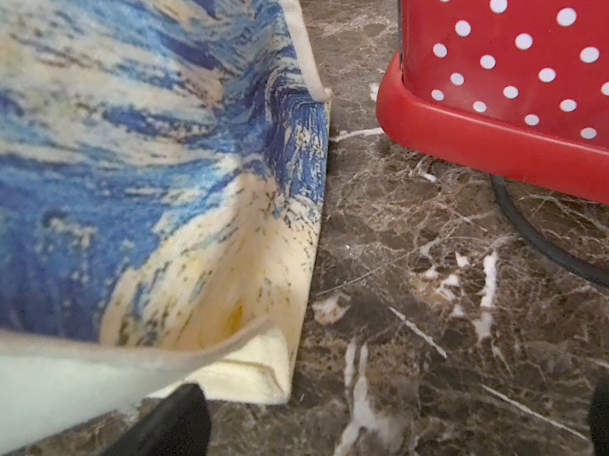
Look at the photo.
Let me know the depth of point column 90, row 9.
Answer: 10 cm from the camera.
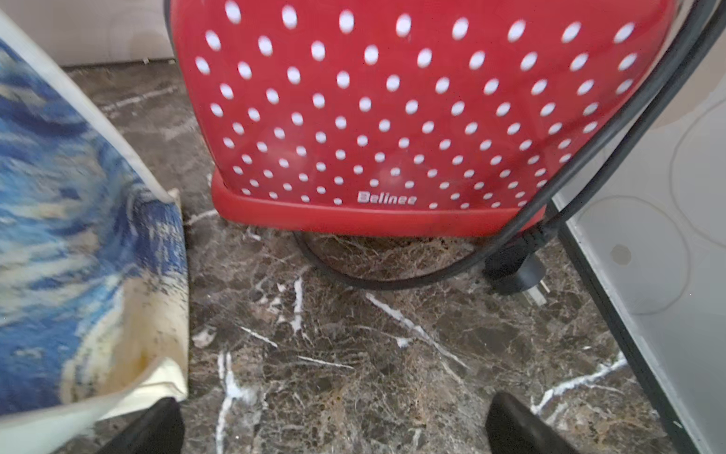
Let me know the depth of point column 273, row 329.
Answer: 23 cm from the camera.
